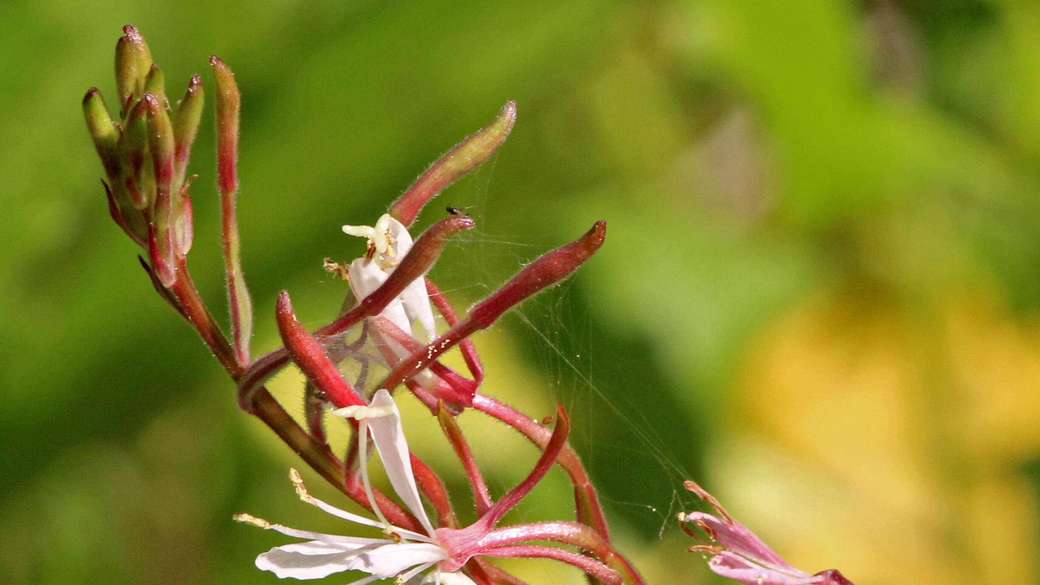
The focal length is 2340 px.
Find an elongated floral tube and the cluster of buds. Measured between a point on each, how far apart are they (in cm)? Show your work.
Elongated floral tube: at (230, 208), depth ≈ 13.7 cm
Cluster of buds: at (148, 155), depth ≈ 13.3 cm
Gap in the image plane ≈ 0.5 cm
Depth gap = 13.7 - 13.3 = 0.4 cm
Total distance = √(gap in the image plane² + depth gap²) = √(0.5² + 0.4²) = 0.6 cm
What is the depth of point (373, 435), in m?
0.137
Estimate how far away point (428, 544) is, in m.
0.140
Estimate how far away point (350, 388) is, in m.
0.137
